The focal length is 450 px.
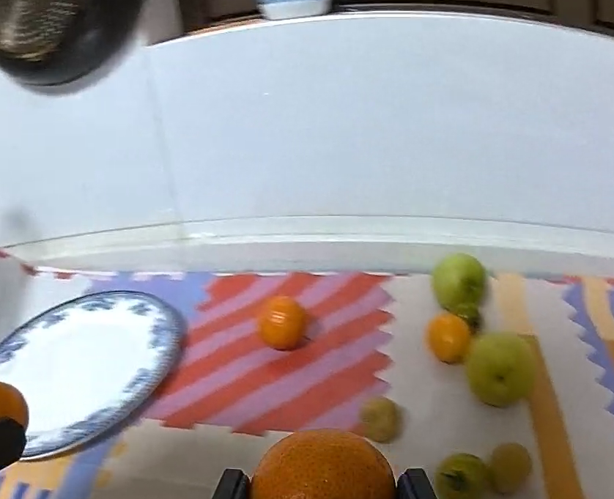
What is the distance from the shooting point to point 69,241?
0.492 meters

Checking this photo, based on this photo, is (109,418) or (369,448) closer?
(369,448)

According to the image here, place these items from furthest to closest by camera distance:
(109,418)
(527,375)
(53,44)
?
(53,44), (109,418), (527,375)

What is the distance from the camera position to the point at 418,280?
0.405 m

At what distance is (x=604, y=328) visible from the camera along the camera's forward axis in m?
0.331

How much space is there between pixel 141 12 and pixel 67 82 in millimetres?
109

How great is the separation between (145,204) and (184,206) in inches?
1.80

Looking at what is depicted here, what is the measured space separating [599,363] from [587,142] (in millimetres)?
191

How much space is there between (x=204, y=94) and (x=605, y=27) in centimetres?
38.8

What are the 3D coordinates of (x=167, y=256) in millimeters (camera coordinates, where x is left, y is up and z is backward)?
(145, -3, -460)

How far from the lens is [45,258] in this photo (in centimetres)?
49.7

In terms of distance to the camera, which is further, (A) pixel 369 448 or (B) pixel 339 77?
(B) pixel 339 77

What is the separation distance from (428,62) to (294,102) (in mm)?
117

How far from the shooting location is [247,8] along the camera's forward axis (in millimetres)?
409

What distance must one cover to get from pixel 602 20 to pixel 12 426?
0.538 meters

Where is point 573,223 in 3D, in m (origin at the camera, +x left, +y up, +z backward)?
(-0.247, 0.037, -0.375)

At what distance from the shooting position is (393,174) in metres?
0.395

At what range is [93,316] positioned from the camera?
16.41 inches

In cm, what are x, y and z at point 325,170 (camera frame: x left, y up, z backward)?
(-1.6, 7.2, -40.5)

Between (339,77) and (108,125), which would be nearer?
(339,77)

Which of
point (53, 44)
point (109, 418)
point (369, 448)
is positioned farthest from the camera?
point (53, 44)

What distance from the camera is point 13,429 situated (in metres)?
0.141

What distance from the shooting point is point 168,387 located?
0.322m
